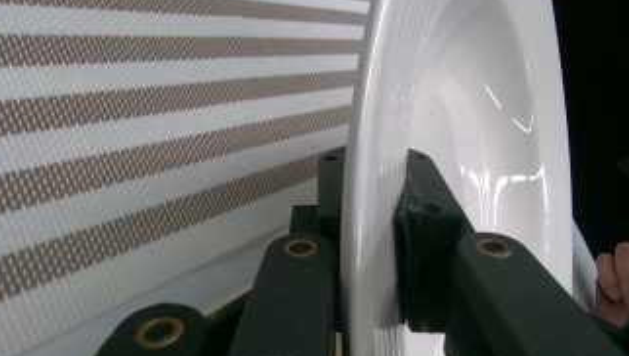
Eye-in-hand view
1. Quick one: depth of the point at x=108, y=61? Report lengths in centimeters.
It's 16 cm away.
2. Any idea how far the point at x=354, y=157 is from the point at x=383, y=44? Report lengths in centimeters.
My estimate is 2 cm.
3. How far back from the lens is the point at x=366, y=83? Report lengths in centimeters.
8 cm or so.
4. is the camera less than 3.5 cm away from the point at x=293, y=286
No
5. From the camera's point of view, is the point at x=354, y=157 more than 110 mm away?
No
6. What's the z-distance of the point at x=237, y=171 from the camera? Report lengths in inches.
Approximately 7 in.
